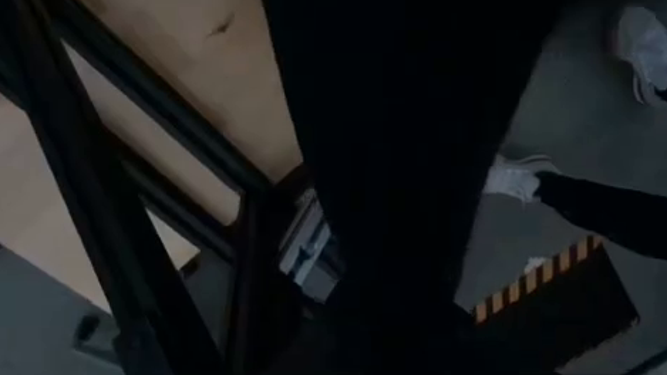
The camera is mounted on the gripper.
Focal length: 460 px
[request] What is the depth separation between point x=590, y=94 and point x=593, y=313, the farther of the two?
1: 0.23 m 2: 0.16 m 3: 0.34 m
[reply] 3
[request] Judge whether point x=23, y=53 lies more than 0.1 m away from the camera.
1: Yes 2: No
[reply] 1
[request] Would you say point x=535, y=94 is behind point x=225, y=162, depth-wise, from the camera's view?
1: No 2: Yes
[reply] 2
[request] Is the camera more than 0.7 m away from point x=599, y=316?
1: Yes 2: No
[reply] 1
[request] What is the depth value of point x=111, y=71?
1: 1.92 m 2: 0.30 m 3: 0.55 m 4: 1.03 m
[reply] 2
[request] Please determine how far apart point x=593, y=313 and point x=23, y=53 are.
1: 1.81 m 2: 2.58 m
[reply] 1
